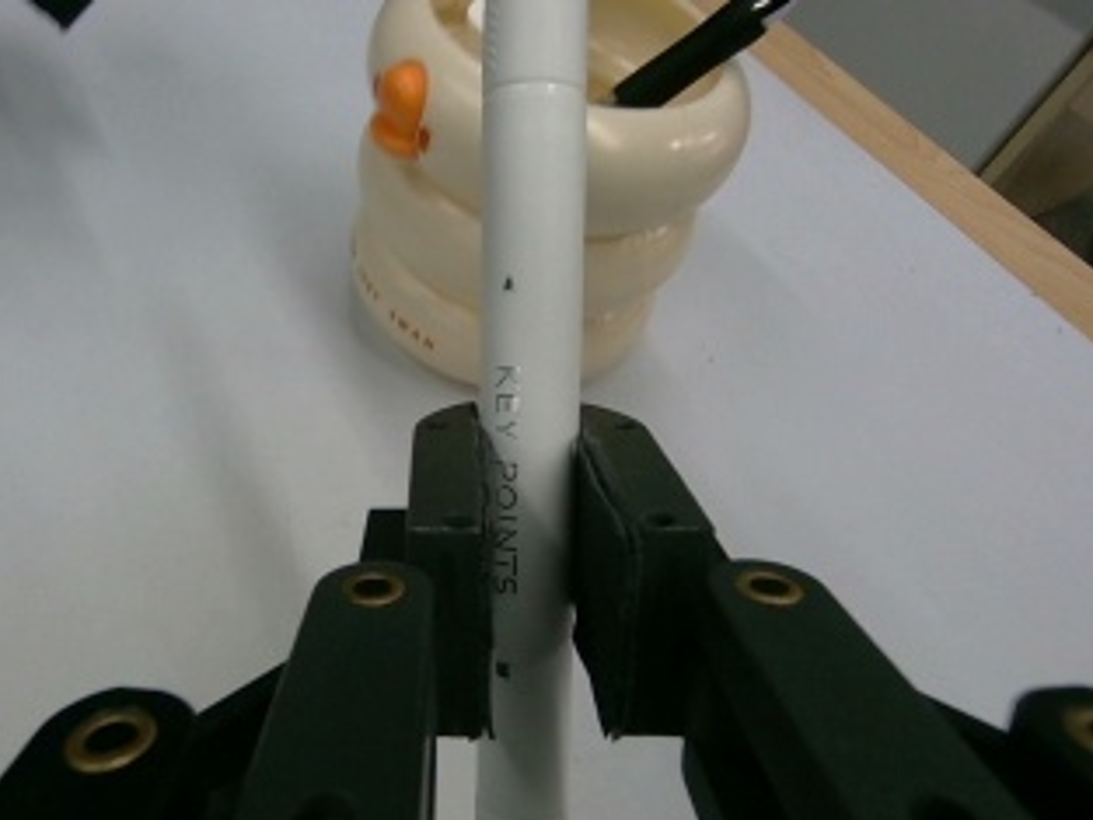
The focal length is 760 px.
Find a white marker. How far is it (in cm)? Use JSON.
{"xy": [522, 50], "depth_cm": 8.7}
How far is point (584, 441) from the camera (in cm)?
9.4
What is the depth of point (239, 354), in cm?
23.6
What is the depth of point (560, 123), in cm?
8.8
